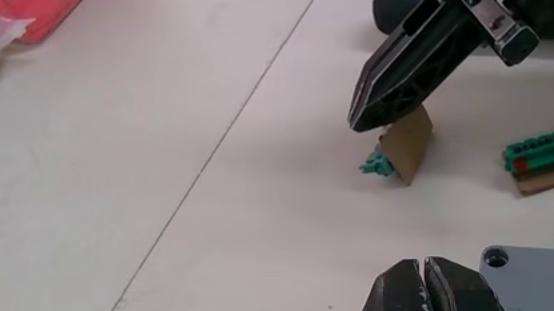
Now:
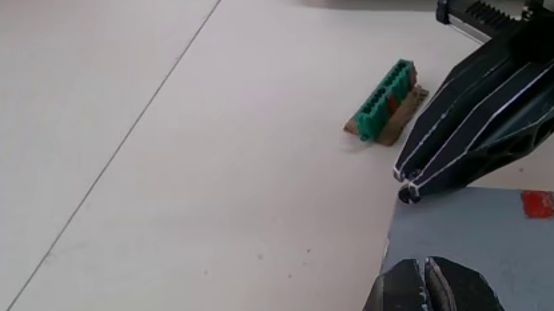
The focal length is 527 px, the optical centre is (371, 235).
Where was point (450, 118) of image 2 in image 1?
moved
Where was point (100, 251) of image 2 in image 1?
[171, 298]
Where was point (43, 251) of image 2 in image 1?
[115, 297]
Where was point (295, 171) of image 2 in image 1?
[365, 220]
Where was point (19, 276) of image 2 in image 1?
out of view
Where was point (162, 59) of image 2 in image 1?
[228, 104]
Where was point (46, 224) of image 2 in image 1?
[117, 270]
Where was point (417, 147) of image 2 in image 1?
moved
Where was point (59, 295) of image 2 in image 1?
out of view
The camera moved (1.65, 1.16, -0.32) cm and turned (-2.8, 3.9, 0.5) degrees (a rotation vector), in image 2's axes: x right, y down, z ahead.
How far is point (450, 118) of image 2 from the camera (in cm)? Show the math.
In image 1: it moved, so can't triangulate
Depth ≈ 16.2 cm
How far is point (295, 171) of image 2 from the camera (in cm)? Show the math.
In image 1: (365, 220)
Lens distortion: small
With the camera's turn undone = (365, 220) rotated by (2.8, -3.9, -0.5) degrees = (329, 194)
Shift in x = 329 − 295 = 34 px
Pixels from centre = 329 − 371 = -42 px
Depth = (focal length × move right − pixels from centre × move ahead) ÷ shift = (527 × 1.65 − (-42) × (-0.32)) ÷ 34 = (869.55 − 13.44) ÷ 34 = 856.11 ÷ 34 = 25.2 cm
